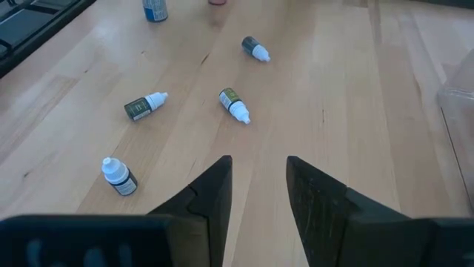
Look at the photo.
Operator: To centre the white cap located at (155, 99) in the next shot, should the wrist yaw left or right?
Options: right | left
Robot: left
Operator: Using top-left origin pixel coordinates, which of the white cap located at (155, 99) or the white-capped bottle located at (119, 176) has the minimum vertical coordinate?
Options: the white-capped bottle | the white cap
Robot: the white cap
